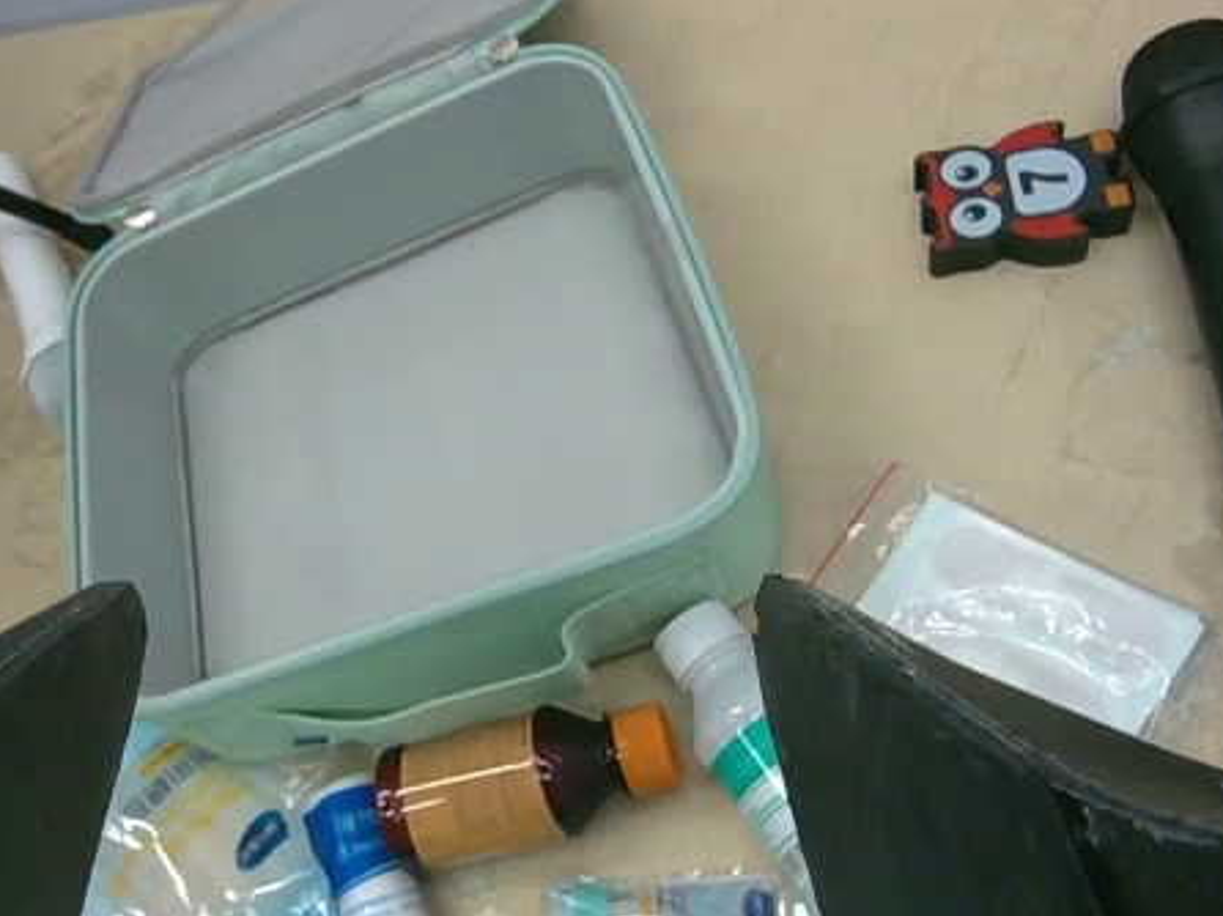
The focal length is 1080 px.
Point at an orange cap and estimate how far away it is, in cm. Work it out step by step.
Location: (648, 750)
Edges: (634, 705), (658, 792)
Apparent span = √((658 - 634)² + (792 - 705)²) = 90 px
Real span ≈ 2.8 cm
Depth = focal length · real span / apparent span = 1080 · 2.8 / 90 = 33.6 cm
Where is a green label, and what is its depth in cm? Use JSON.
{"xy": [739, 747], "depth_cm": 32.8}
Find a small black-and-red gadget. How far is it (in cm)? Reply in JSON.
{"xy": [1021, 185], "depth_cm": 39.9}
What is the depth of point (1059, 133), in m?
0.406
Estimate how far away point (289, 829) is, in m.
0.409
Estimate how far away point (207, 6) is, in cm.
67.7
